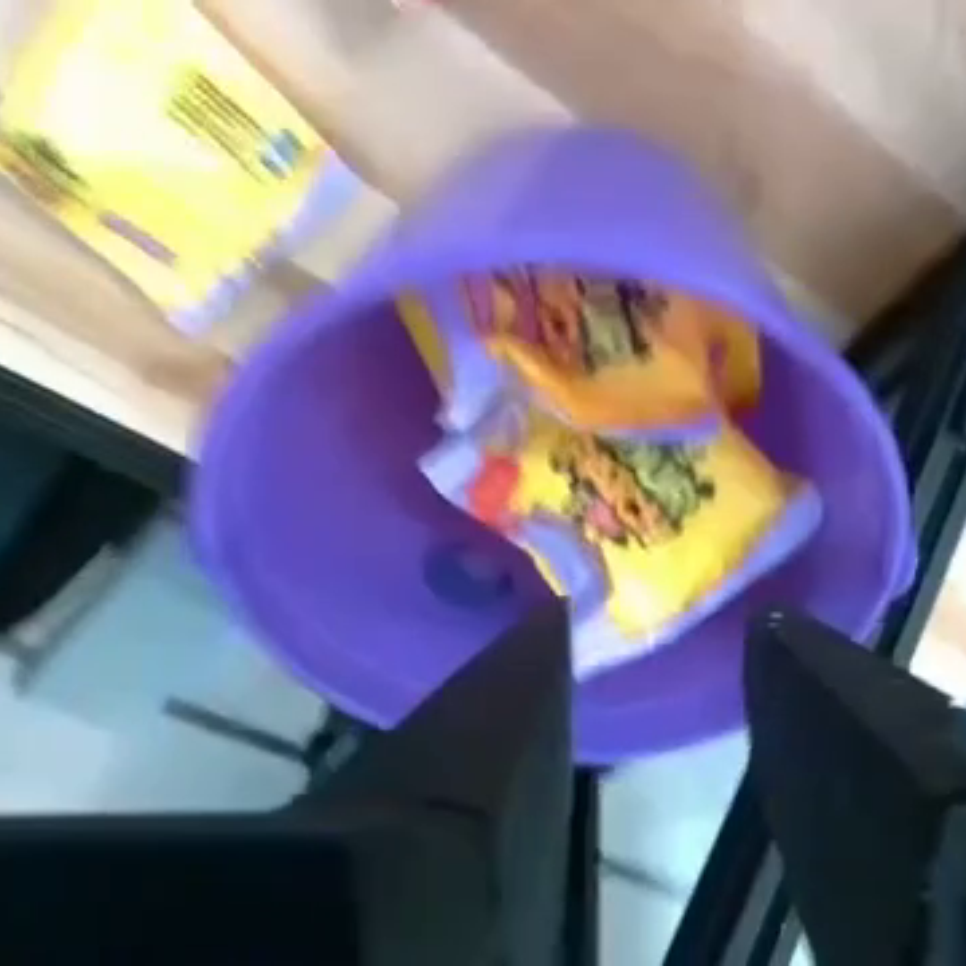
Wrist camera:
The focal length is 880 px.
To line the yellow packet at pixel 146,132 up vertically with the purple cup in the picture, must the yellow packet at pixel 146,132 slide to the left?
No

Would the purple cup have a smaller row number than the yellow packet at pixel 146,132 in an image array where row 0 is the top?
No

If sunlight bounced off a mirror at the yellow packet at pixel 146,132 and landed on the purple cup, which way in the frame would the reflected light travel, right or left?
Right

